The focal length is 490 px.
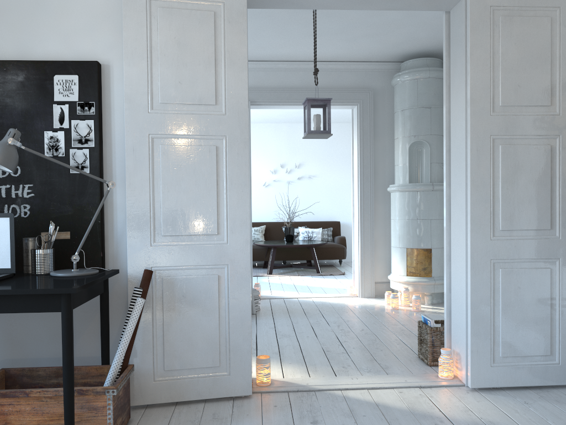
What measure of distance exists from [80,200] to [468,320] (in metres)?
2.32

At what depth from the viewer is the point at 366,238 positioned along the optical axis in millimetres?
5903

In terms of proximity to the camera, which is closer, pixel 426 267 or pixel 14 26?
pixel 14 26

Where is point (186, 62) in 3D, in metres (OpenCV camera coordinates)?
(-0.53, -0.87, 2.67)

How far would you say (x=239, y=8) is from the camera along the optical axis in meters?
2.73

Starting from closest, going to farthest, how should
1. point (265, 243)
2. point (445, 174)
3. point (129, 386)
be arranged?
point (129, 386) < point (445, 174) < point (265, 243)

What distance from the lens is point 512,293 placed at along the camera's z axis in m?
2.86

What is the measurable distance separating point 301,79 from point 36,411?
4657 mm

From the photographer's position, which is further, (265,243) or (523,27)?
(265,243)

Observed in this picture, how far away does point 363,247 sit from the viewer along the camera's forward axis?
19.4 feet

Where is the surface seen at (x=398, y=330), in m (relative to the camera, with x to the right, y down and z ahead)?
(1.02, 0.96, 4.31)

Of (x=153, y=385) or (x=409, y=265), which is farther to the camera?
(x=409, y=265)

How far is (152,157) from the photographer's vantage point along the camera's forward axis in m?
2.65

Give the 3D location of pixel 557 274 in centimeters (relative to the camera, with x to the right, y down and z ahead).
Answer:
(161, 31, 287)

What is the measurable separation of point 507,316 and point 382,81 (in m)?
3.80

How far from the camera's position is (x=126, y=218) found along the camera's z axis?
2.80 meters

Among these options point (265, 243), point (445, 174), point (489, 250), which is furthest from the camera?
point (265, 243)

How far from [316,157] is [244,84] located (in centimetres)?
722

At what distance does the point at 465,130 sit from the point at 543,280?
38.8 inches

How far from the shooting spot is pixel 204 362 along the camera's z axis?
273 cm

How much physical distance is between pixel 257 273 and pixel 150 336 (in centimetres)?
560

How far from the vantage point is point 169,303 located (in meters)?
2.68

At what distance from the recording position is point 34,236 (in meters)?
2.71
